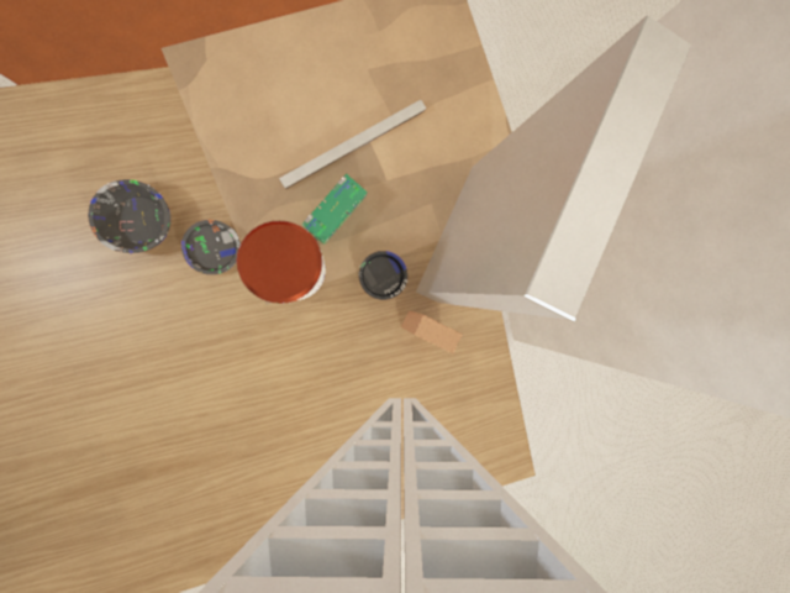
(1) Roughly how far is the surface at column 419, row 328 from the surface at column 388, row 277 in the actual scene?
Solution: 8.7 centimeters
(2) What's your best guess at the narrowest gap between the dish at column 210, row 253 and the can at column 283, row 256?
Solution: 2.5 centimeters
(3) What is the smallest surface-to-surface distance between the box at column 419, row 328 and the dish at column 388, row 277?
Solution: 2.4 centimeters
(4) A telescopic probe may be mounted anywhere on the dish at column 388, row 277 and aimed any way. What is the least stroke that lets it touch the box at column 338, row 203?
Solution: 4.3 centimeters
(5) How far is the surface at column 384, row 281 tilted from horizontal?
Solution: 0 deg
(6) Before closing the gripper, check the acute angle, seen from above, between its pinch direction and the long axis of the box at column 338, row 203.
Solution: 50 deg
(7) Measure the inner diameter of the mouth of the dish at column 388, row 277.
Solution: 4.7 centimeters
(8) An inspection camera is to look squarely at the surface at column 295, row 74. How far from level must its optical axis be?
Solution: 90 deg
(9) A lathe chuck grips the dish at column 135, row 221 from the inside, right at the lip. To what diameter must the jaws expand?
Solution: 6.4 centimeters
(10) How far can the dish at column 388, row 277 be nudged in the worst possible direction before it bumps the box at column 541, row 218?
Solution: 1.7 centimeters
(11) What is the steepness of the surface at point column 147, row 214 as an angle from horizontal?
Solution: 0 deg
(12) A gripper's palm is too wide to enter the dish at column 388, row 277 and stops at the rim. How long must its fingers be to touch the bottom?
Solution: 1.3 centimeters
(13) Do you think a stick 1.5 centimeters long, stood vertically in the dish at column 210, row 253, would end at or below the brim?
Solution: Nope
